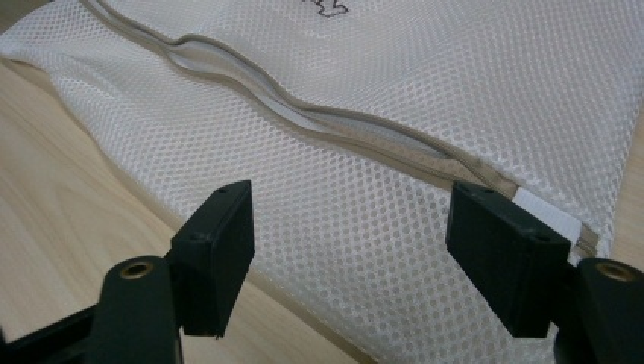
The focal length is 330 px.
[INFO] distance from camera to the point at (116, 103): 0.19 metres
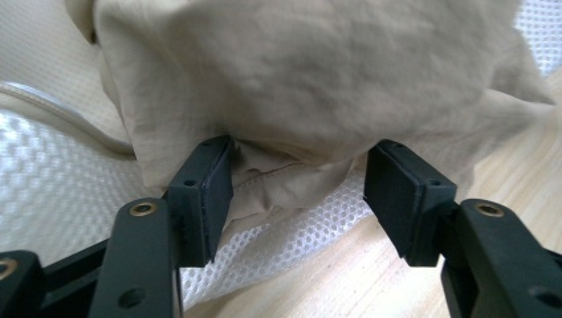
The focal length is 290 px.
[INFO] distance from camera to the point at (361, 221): 0.15 metres
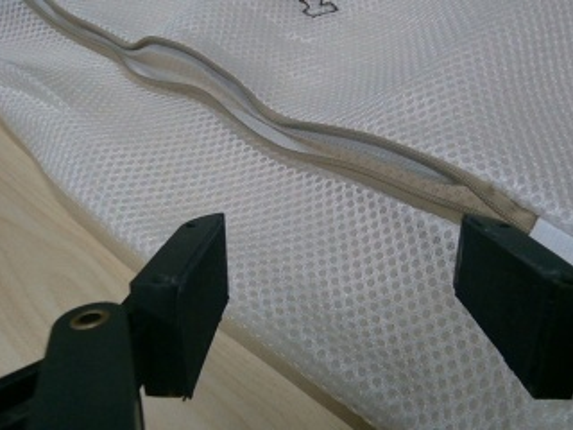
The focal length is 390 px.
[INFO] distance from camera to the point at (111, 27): 0.24 metres
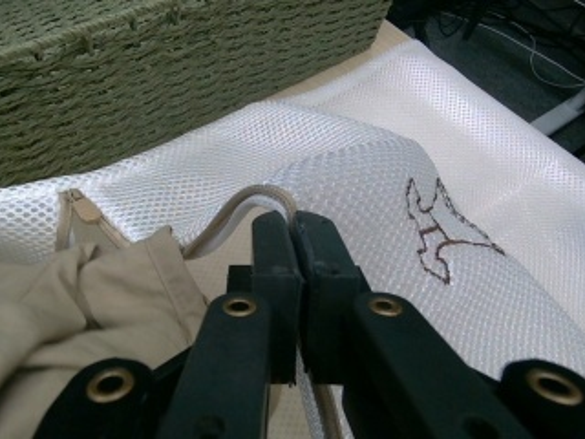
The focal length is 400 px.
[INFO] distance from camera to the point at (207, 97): 0.30 metres
